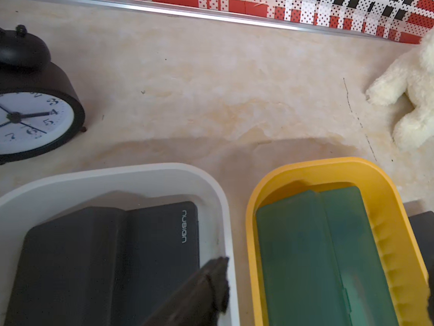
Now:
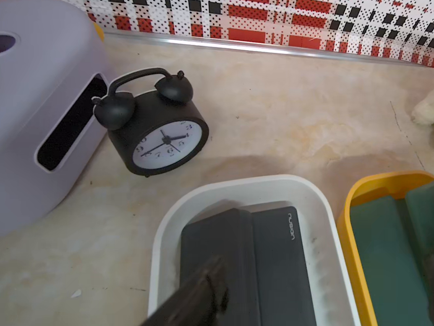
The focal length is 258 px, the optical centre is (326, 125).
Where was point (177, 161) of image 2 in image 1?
[43, 145]
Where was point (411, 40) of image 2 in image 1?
[375, 10]
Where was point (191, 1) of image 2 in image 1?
out of view
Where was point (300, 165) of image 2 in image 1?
[218, 150]
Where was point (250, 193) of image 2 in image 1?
[124, 186]
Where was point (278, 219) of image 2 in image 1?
[168, 217]
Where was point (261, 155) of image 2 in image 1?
[169, 137]
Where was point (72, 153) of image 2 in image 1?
out of view
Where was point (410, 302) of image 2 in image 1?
[322, 318]
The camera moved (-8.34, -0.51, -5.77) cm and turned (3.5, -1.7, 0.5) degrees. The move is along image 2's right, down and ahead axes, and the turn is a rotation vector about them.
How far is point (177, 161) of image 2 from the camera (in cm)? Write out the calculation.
Match in image 1: (43, 145)
Lens distortion: small
Without the rotation = (43, 145) rotated by (-3.5, 1.7, -0.5) degrees = (58, 162)
Parallax in x = 58 - 177 = -119 px
Pixels from centre = 58 - 326 = -268 px
Depth = (focal length · move right - pixels from centre · move ahead) / parallax = (258 · (-8.34) - (-268) · (-5.77)) / (-119) = (-2151.72 - 1546.36) / (-119) = -3698.08 / (-119) = 31.1 cm
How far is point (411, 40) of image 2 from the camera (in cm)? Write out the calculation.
Match in image 1: (375, 10)
Lens distortion: small, but non-square pixels can throw off triangulation
Estimated depth ≈ 60.5 cm
